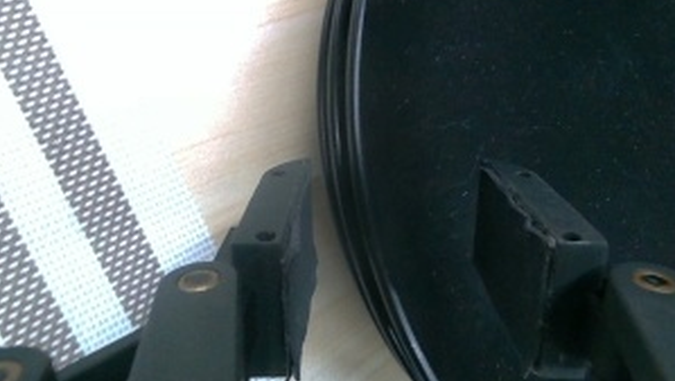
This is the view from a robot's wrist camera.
I need to know if the point at column 1, row 147 is closer than 5 cm to the camera.
no
Depth of the point at column 554, row 111 from the viewer? Use a full sentence.
Looking through the camera, the point at column 554, row 111 is about 18.3 cm away.
Depth comparison between the point at column 66, row 91 and the point at column 443, row 52: which is farther? Use a full sentence.
Between the point at column 443, row 52 and the point at column 66, row 91, the one that lies farther from the camera is the point at column 443, row 52.
